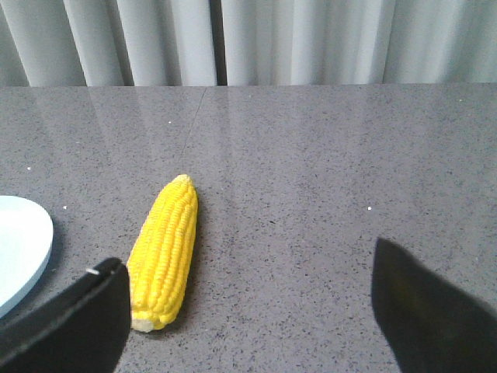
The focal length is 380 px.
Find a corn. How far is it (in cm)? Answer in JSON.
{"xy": [159, 260], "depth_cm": 30.2}
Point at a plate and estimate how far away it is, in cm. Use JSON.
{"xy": [26, 227], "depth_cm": 38.7}
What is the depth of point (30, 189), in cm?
45.9
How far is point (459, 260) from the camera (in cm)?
34.8
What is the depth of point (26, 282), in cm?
32.2
